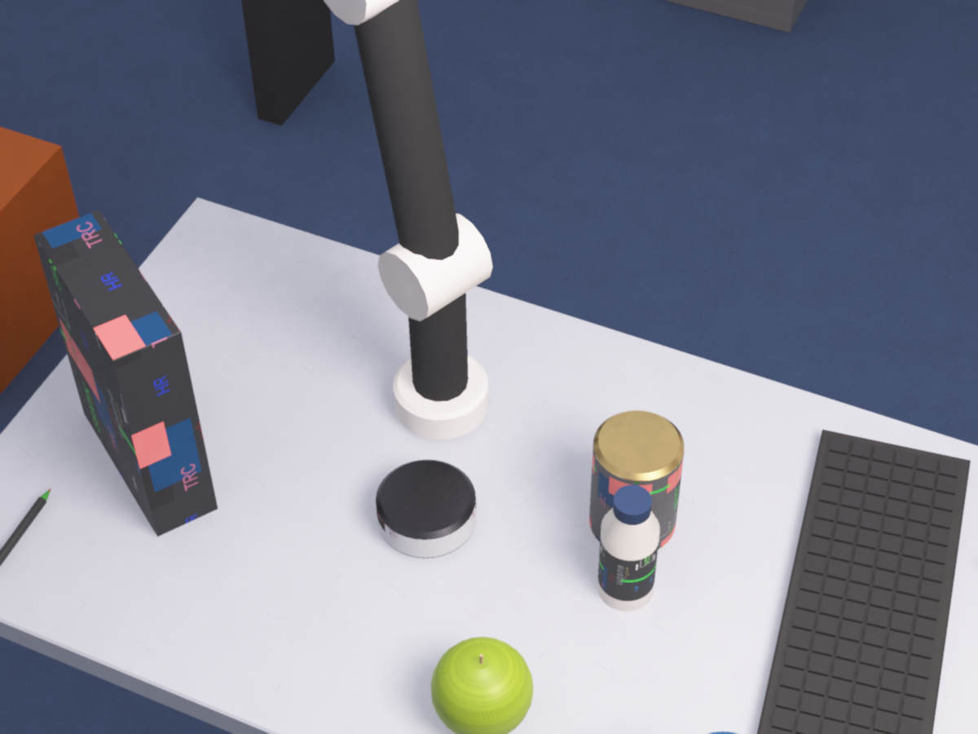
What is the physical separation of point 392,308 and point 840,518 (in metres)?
0.473

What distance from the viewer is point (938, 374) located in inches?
96.69

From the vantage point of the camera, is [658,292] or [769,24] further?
[769,24]

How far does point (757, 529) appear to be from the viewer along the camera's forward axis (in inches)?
58.45

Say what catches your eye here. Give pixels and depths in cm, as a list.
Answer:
- bottle (628, 550): 136.8 cm
- box (129, 370): 133.5 cm

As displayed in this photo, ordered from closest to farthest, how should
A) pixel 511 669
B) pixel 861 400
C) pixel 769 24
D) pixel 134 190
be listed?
pixel 511 669 → pixel 861 400 → pixel 134 190 → pixel 769 24

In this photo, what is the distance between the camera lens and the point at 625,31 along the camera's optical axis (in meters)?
2.991

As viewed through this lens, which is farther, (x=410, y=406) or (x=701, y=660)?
(x=410, y=406)

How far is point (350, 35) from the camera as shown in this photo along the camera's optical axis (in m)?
2.991

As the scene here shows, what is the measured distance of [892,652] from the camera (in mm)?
1381

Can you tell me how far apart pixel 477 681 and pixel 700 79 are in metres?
1.786

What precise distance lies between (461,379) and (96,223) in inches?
13.46

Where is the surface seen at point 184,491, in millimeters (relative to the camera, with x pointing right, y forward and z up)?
(-257, 1465, -105)

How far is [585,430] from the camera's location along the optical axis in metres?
1.561

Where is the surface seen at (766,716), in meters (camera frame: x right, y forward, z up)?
(0.215, 1.347, -0.271)

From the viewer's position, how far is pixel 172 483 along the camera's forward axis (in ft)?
4.756

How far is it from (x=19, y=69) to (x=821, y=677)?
6.673 feet

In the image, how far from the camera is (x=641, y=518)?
1.352 metres
